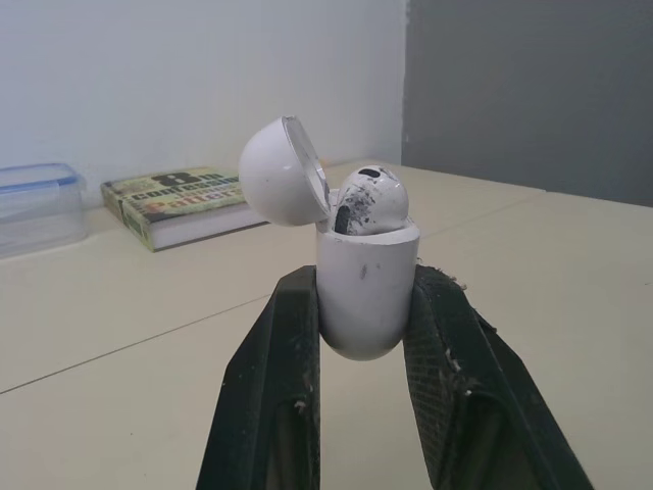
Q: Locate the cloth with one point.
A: not in view
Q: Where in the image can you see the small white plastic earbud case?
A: (366, 307)
